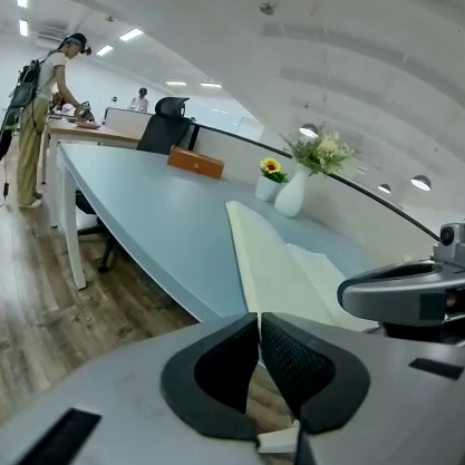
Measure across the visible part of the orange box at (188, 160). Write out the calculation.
True size ~ 23.8 cm
Endpoints: (169, 155), (222, 171)
Size in the image = sqrt((222 - 169)**2 + (171 - 155)**2) = 55 px
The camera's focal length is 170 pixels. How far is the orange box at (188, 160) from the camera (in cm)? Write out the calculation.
Depth = focal length * true size / size in the image = 170 * 23.8 / 55 = 73.6 cm
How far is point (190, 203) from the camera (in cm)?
37.2
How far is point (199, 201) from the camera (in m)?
0.41
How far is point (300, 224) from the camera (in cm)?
62.0
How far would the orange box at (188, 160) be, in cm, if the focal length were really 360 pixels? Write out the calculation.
Depth = focal length * true size / size in the image = 360 * 23.8 / 55 = 155.8 cm
